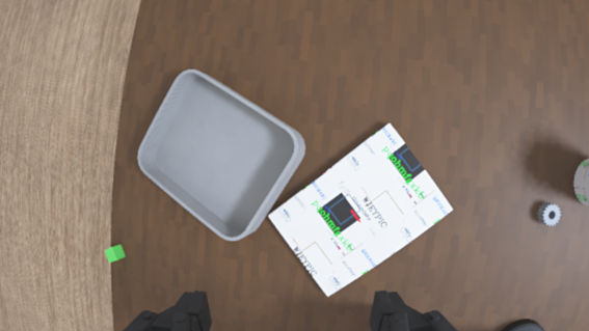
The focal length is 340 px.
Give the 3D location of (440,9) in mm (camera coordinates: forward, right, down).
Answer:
(405, 204, -216)

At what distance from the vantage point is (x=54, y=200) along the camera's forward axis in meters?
1.410

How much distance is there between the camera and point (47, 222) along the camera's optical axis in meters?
1.432

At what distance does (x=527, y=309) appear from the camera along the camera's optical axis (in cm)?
37.7

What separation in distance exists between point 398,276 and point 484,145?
208 millimetres

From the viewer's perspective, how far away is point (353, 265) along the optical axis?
0.425 meters

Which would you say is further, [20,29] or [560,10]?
[20,29]

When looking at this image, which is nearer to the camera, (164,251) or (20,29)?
(164,251)

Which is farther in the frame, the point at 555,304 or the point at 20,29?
the point at 20,29

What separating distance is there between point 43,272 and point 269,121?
5.966 feet

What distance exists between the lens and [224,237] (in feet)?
1.438

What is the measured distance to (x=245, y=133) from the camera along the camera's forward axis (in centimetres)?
47.1

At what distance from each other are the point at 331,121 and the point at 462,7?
25.2 centimetres

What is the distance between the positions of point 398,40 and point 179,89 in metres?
0.319

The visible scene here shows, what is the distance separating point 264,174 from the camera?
1.525ft

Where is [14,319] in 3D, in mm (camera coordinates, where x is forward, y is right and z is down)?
(1596, -1936, 1065)

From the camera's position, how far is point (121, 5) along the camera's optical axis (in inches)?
51.06
